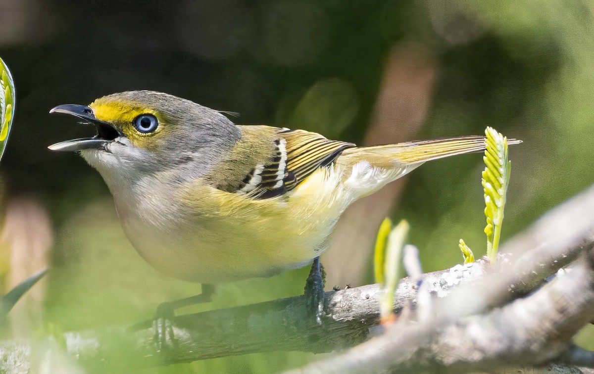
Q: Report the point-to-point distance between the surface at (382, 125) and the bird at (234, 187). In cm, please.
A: 6.0
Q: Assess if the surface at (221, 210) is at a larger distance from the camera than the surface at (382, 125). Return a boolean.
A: false
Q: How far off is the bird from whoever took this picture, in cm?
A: 17.9
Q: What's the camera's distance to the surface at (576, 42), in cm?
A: 18.1
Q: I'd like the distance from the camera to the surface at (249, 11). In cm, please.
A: 21.8
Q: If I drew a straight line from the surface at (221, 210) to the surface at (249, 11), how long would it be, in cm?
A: 8.2
